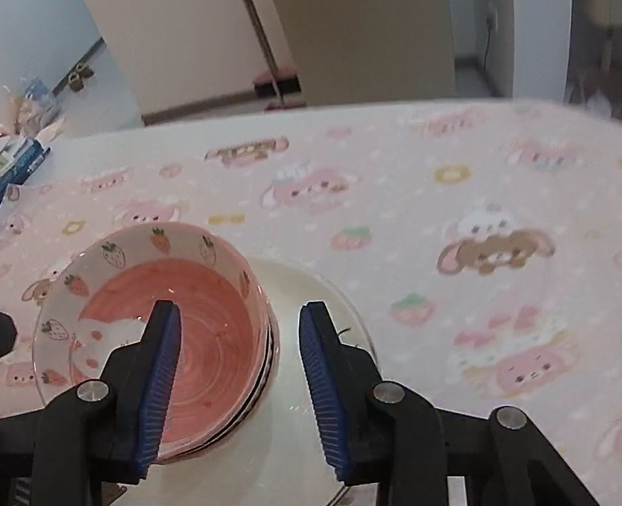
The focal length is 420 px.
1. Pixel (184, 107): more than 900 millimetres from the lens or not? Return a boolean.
True
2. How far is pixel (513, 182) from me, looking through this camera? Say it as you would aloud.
Three hundred forty-two millimetres.
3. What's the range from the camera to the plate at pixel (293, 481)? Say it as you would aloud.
Two hundred twenty millimetres.
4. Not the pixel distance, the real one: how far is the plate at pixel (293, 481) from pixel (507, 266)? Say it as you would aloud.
Two hundred eleven millimetres.
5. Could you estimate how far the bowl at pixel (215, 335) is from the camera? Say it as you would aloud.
Two hundred twenty-eight millimetres.
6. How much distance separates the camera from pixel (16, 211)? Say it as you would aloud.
Four hundred seventy-nine millimetres.
